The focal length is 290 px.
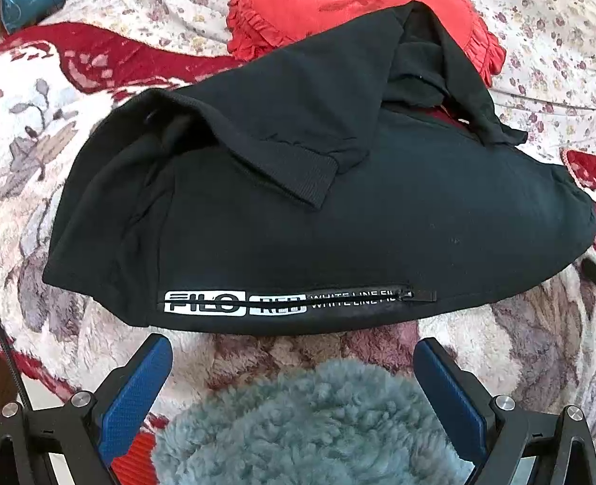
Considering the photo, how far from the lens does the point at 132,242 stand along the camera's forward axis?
15.6 cm

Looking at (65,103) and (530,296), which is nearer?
(530,296)

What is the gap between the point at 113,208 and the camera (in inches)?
5.89

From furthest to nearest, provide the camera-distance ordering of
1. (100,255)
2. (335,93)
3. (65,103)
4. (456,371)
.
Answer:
(65,103) > (335,93) > (100,255) > (456,371)

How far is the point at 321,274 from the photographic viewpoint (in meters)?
0.160

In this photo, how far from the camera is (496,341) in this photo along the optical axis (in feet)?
0.513

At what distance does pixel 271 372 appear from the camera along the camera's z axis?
146mm

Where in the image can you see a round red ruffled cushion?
(343, 1)

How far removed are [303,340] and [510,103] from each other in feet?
1.896

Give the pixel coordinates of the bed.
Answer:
[34, 180]

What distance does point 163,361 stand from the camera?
100 mm

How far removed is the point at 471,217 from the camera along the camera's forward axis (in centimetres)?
19.3

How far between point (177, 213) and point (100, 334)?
0.092 meters

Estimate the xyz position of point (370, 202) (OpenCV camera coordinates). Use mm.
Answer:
(47, -27, 188)

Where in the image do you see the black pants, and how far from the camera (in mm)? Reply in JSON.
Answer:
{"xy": [343, 234], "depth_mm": 174}

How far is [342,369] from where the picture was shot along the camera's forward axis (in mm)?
128

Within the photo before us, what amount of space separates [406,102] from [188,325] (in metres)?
0.277

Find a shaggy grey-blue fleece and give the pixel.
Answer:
(305,449)

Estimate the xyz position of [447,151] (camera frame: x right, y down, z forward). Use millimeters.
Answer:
(138, -85, 236)

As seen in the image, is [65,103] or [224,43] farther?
[224,43]

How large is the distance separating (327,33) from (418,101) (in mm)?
117
